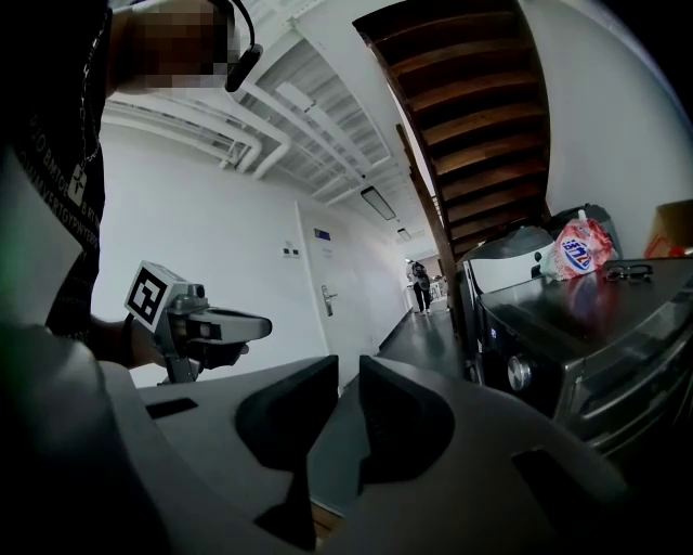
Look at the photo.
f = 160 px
<question>Tell me the distance between the camera and pixel x=252, y=147. Measure in inches.</question>
<answer>around 38 inches</answer>
<question>Tell me the distance between the camera and pixel x=465, y=233. Measure in inches.</question>
<answer>around 64 inches</answer>
<question>Tell me the distance between the camera and pixel x=235, y=274. Measure in inches.</question>
<answer>around 39 inches</answer>
